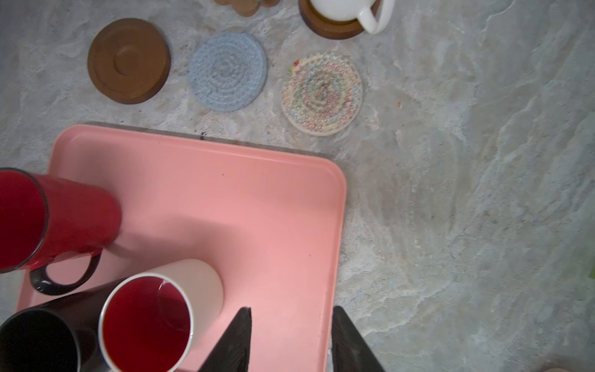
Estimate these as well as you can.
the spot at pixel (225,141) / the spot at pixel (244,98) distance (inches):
2
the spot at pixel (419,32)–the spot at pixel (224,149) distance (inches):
12
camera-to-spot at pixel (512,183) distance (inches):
10
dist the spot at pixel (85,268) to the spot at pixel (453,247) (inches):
18
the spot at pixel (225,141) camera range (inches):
11
